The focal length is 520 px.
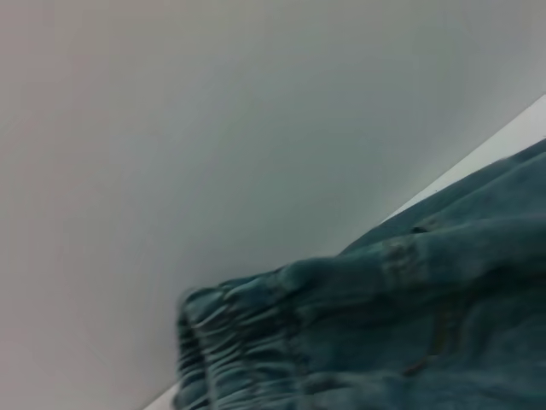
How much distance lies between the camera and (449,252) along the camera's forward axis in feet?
0.64

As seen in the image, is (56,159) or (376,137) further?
(376,137)

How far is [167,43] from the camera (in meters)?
0.23

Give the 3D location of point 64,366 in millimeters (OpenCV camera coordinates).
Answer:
(-105, 81, 270)

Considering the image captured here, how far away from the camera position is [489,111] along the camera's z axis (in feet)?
1.18

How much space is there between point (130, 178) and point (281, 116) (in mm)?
85

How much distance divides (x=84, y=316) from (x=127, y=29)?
141 millimetres

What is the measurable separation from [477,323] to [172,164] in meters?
0.16

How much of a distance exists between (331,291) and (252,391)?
52 mm

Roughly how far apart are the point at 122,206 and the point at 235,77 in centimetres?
8.3

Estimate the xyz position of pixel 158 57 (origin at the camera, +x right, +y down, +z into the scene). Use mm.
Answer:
(-49, -67, 231)

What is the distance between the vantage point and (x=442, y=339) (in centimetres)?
22.9

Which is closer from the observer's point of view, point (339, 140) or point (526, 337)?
point (526, 337)

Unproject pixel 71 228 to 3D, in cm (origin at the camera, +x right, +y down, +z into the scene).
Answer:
(-9.1, 1.0, 24.2)

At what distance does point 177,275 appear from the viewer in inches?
11.12

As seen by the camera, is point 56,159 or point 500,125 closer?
point 56,159

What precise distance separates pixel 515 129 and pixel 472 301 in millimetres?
196

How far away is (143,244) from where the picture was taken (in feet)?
0.87

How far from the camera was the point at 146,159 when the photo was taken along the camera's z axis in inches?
9.73

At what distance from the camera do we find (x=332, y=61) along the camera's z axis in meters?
0.28

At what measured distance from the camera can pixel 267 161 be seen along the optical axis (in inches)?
11.12
